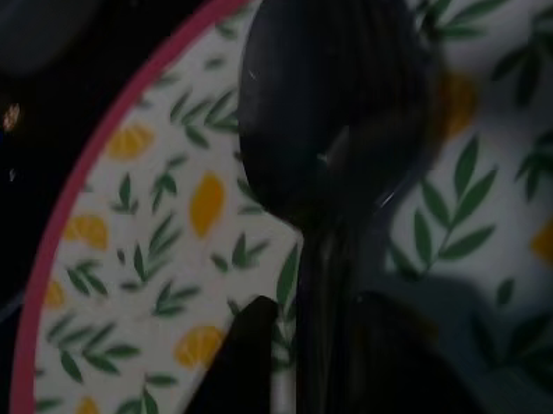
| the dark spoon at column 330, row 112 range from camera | 11.1 cm |
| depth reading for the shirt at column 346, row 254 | no shirt in this image |
